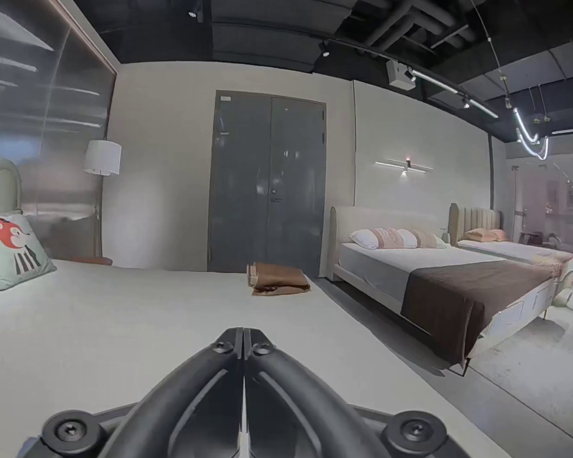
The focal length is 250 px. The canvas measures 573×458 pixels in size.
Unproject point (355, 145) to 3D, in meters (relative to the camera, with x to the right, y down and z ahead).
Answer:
(0.977, -1.139, 3.223)

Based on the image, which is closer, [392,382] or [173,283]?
[392,382]

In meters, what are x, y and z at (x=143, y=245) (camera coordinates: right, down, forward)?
(-1.703, 0.211, 2.629)

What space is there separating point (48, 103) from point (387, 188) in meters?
4.09

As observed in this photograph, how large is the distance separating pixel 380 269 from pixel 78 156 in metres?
3.18

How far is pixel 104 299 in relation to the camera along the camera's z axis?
761 mm

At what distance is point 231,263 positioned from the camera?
2.97m

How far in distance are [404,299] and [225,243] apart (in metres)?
2.07

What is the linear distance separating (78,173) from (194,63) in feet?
6.53

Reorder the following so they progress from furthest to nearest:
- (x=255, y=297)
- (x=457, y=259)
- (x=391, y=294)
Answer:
1. (x=457, y=259)
2. (x=391, y=294)
3. (x=255, y=297)

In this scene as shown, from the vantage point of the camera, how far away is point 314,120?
3052 mm

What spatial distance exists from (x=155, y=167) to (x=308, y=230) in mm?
2071

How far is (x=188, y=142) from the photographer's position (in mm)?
2676

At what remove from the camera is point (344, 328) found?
0.80 m

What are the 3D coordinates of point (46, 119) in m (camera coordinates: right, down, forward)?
(-1.938, -0.917, 1.226)

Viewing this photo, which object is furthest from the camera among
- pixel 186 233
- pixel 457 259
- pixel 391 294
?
pixel 186 233

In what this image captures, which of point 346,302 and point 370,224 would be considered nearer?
point 346,302

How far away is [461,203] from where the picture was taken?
3829 millimetres

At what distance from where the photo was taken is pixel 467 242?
11.632ft

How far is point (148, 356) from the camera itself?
50.5cm

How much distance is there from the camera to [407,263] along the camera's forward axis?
6.316 feet

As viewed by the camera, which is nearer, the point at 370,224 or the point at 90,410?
the point at 90,410

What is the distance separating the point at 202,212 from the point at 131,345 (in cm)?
240.5
